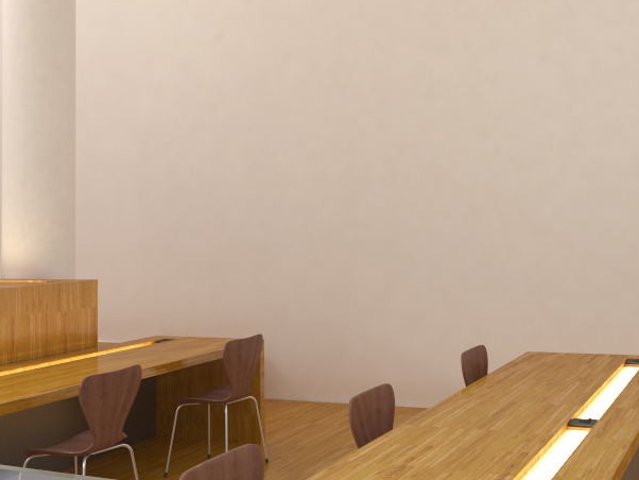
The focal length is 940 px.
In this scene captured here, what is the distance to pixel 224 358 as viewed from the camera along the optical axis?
191 inches

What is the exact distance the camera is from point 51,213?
585 cm

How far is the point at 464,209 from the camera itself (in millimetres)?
6408

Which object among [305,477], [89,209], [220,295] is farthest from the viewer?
[89,209]

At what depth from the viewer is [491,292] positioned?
6.34m

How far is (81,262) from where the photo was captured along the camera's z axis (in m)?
7.83

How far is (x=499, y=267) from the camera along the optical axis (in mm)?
6311

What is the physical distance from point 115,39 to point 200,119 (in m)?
1.05

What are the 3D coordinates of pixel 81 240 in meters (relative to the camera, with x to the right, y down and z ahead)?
(-1.92, 0.00, 7.82)

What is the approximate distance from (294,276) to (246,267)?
405mm

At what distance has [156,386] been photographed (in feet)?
19.5

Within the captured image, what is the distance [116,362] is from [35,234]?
1350mm

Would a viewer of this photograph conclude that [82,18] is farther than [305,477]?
Yes

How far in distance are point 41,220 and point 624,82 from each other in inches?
147

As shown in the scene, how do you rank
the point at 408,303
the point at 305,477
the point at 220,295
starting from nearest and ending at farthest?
the point at 305,477, the point at 408,303, the point at 220,295

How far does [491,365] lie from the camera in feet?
20.8

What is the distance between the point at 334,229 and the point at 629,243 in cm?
209

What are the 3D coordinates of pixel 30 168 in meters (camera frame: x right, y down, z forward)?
(-1.73, -0.44, 5.81)

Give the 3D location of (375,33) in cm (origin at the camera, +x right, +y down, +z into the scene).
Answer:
(40, -148, 667)

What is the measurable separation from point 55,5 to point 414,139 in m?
2.50

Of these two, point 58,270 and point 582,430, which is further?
point 58,270

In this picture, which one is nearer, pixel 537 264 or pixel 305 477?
pixel 305 477

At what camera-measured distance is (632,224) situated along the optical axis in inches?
233
